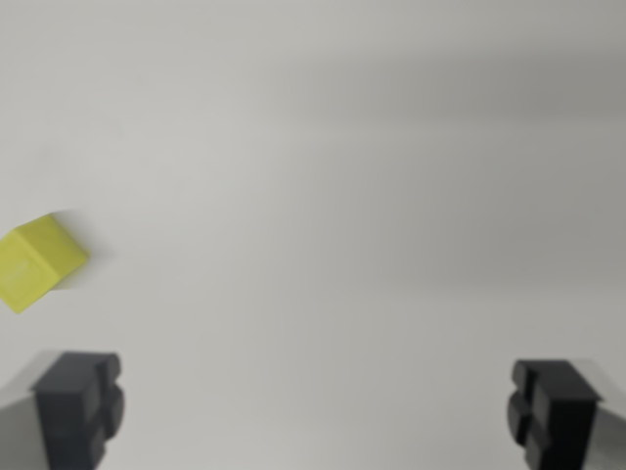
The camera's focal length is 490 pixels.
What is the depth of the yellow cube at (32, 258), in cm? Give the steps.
True size ≈ 5.6 cm
Edge pixels: (12, 230), (54, 288)
Size in pixels = √((54 - 12)² + (288 - 230)²) = 72 px
Distance from the camera = focal length · true size / size in pixels = 490 · 5.6 / 72 = 38.1 cm
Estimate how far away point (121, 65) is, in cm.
41.3
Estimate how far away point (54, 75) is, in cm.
41.7
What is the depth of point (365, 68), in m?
0.410
